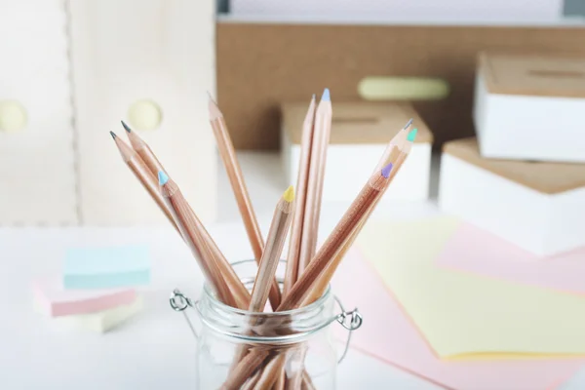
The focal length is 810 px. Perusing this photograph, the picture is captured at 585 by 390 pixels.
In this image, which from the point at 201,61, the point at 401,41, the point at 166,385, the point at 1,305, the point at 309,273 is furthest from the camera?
the point at 401,41

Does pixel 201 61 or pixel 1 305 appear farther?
pixel 201 61

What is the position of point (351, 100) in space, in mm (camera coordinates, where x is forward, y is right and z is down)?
(914, 66, -106)

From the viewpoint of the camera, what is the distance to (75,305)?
0.53 m

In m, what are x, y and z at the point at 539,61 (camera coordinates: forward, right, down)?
(0.82, 0.25, -0.13)

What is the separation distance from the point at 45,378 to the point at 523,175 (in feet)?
1.38

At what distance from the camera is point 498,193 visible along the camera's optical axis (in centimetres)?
71

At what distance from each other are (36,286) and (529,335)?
1.10 feet

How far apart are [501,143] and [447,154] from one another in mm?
53

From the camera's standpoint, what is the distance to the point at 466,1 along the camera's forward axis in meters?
0.94

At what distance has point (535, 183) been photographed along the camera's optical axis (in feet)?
2.22

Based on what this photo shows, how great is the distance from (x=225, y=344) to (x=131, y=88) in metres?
0.33

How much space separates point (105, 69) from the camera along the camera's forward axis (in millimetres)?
674

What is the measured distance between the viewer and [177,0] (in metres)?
0.66

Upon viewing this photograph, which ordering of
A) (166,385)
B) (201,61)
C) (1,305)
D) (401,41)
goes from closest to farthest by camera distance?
(166,385) < (1,305) < (201,61) < (401,41)

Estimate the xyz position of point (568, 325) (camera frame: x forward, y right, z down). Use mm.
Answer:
(556, 189, 89)

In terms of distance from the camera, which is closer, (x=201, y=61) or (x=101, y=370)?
(x=101, y=370)

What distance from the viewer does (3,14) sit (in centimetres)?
66

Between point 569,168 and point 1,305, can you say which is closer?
point 1,305

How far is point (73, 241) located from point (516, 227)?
376mm

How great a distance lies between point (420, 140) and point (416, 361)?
31cm

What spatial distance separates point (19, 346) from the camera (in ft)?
1.70

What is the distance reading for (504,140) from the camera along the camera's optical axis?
74cm
